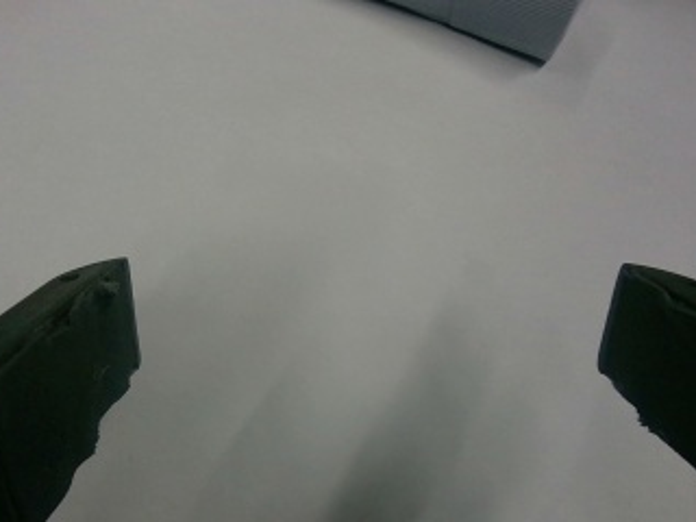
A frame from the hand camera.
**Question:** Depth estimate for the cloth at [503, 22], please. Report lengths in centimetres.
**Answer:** Its depth is about 22.8 centimeters.

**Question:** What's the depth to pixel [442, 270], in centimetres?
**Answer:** Depth: 16.9 centimeters.

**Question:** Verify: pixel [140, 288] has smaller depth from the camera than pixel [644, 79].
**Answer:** Yes

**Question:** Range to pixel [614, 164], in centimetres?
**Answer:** Depth: 21.2 centimeters.

